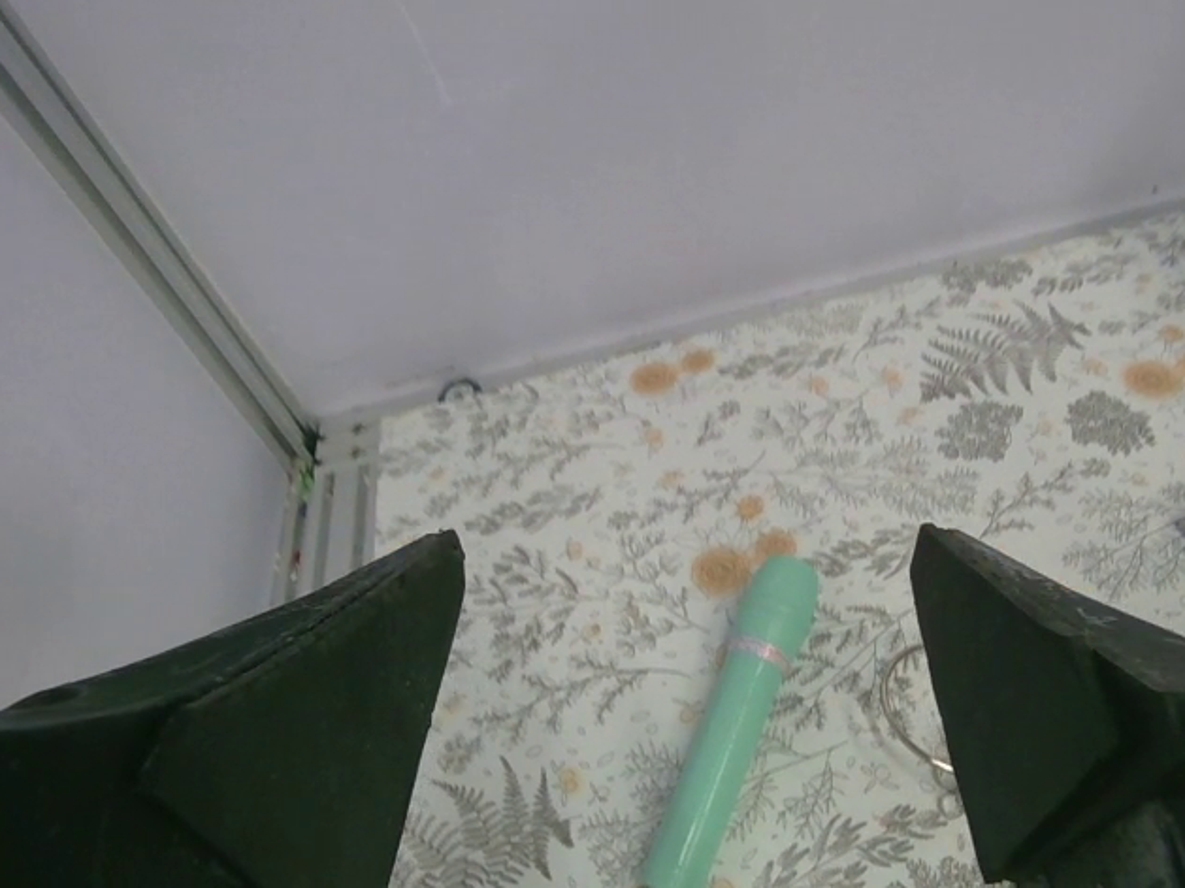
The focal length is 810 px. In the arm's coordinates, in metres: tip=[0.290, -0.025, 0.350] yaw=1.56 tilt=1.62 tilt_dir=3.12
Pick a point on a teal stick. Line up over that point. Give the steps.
Teal stick: pixel (777, 606)
Where the gripper would land: below the picture
Error right in the picture ≈ 0.009 m
Error up in the picture ≈ 0.167 m
Picture right, in the arm's axes = (cos(yaw), sin(yaw)) = (cos(1.56), sin(1.56)) = (0.011, 1.000)
Picture up, in the arm's axes = (-sin(yaw), cos(yaw)) = (-1.000, 0.011)
Move = error right * picture right + error up * picture up = 0.009 * (0.011, 1.000) + 0.167 * (-1.000, 0.011) = (-0.167, 0.011) m
Goal = tip + move = (0.290, -0.025) + (-0.167, 0.011) = (0.123, -0.014) m
Distance to move = sqrt((-0.167)^2 + 0.011^2) = 0.167 m
Lined up before the move (within 0.02 m)? 0.167 >= 0.02, so no
